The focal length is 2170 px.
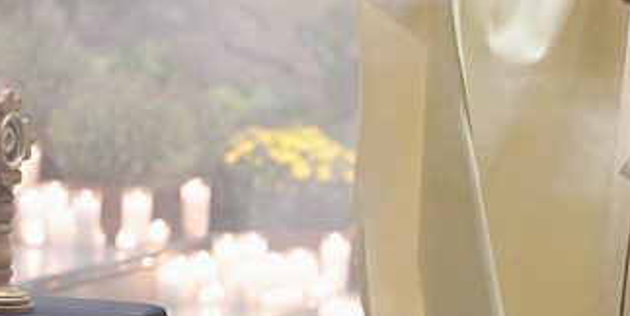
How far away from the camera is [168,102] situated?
9.88m

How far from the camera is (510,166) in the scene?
151 inches

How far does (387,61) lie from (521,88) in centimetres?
24

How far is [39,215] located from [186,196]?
37.9 inches

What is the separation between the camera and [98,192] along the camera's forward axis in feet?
30.3

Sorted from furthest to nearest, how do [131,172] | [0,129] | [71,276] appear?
1. [131,172]
2. [71,276]
3. [0,129]

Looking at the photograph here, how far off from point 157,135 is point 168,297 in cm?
157

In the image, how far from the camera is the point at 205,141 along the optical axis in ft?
32.1

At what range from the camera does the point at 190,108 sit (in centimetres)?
993

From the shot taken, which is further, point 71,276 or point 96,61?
point 96,61

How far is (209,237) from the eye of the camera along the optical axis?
9.18m

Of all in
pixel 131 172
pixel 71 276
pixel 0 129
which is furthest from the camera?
pixel 131 172

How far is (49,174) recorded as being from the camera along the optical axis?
31.5ft

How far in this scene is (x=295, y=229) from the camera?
977cm

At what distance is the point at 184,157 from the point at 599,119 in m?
5.94

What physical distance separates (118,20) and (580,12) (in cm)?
647

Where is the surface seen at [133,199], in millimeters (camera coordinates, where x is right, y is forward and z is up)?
(-730, 8728, -169)

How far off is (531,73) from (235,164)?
6.02 meters

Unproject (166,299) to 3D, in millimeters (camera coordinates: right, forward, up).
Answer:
(-561, 8205, -535)

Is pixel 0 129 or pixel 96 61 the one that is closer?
pixel 0 129

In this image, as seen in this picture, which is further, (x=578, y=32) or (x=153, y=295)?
(x=153, y=295)

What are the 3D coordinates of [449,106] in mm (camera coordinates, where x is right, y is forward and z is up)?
(223, 3609, 86)

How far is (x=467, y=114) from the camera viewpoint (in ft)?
11.9
